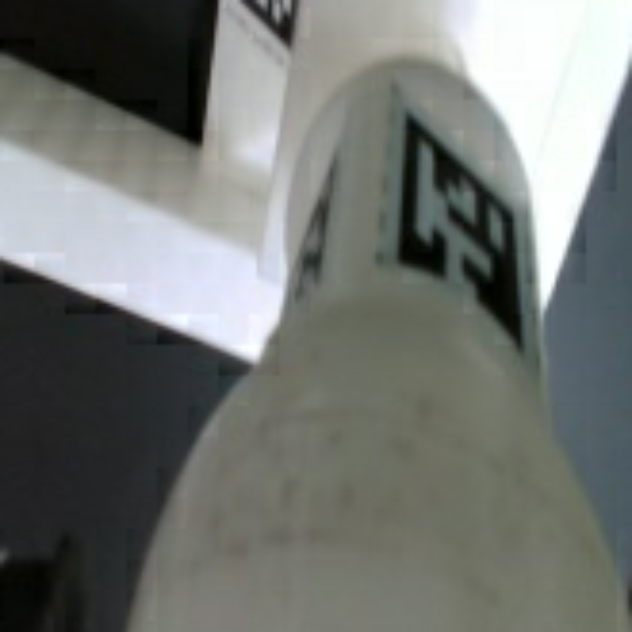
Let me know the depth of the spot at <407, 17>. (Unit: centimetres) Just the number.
12.1
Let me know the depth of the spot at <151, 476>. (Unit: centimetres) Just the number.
23.1
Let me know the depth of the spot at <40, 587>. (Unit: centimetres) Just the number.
7.8
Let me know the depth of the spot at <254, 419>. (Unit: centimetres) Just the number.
6.3
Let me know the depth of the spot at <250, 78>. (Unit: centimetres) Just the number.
17.2
